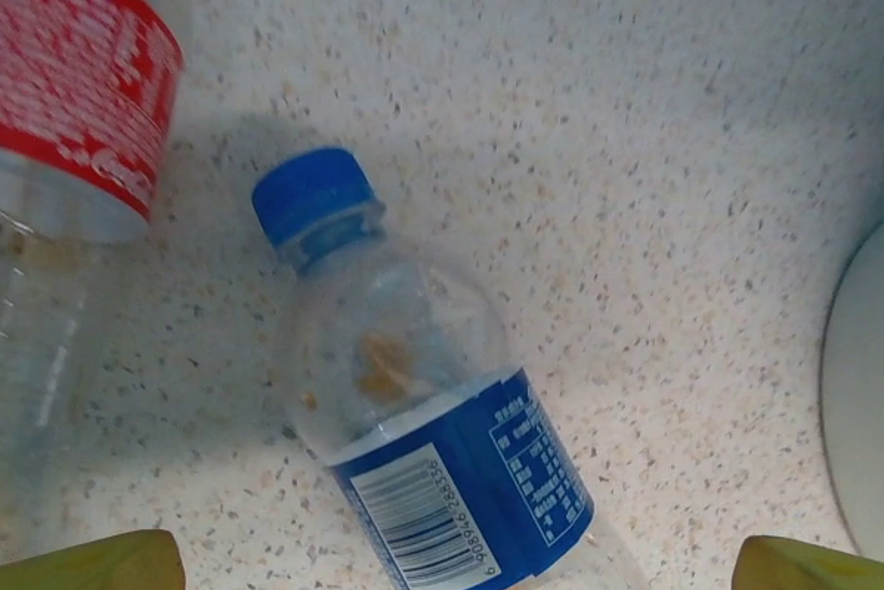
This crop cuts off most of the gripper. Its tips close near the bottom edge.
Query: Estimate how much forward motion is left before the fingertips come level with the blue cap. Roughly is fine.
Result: 75 mm in the pointing direction.
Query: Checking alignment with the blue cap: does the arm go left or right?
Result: The blue cap? left.
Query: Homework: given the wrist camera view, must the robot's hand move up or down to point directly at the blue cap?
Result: The gripper should go up.
